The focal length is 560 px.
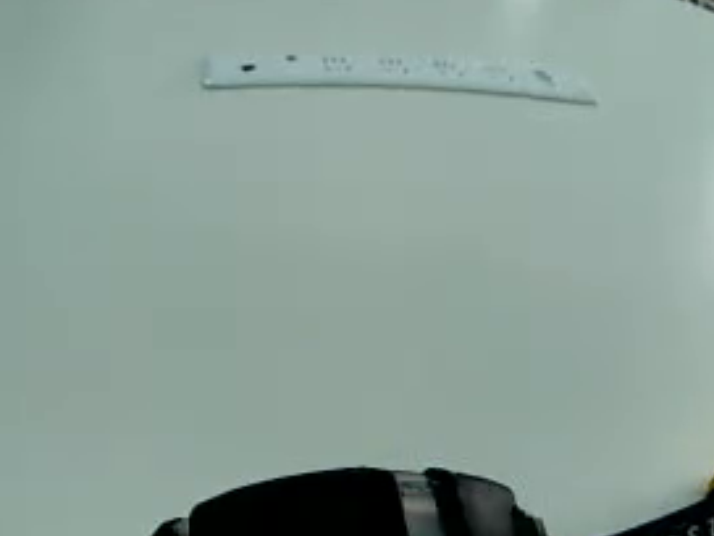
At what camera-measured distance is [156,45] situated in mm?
379

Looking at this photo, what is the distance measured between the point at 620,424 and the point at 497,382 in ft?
0.172

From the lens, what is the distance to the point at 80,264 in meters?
0.218

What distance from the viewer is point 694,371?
8.37 inches

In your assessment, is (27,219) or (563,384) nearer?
(563,384)

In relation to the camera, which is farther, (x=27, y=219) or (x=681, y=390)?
(x=27, y=219)

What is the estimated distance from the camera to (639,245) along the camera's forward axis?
27.2 centimetres

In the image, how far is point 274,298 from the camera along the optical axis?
0.710 feet

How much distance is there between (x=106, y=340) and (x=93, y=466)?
2.03 inches

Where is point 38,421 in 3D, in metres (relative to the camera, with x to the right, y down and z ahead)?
(-0.111, 0.051, 0.165)

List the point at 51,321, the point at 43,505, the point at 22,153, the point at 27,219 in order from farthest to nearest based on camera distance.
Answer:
the point at 22,153
the point at 27,219
the point at 51,321
the point at 43,505

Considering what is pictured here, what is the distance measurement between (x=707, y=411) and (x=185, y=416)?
0.208m

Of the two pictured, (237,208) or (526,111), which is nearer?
(237,208)

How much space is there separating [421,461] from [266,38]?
0.343 m

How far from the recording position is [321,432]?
17.8cm

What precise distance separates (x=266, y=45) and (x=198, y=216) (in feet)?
0.657

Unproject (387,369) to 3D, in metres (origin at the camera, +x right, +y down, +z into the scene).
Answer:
(0.011, 0.036, 0.198)

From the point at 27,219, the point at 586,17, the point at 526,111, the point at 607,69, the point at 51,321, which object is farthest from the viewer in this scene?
the point at 586,17

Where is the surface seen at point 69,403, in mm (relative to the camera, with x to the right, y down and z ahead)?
(-100, 46, 172)

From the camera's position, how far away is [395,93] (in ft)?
1.159

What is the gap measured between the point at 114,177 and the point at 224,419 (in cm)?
15.0

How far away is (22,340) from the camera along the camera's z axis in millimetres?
187

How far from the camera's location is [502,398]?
19.4 centimetres
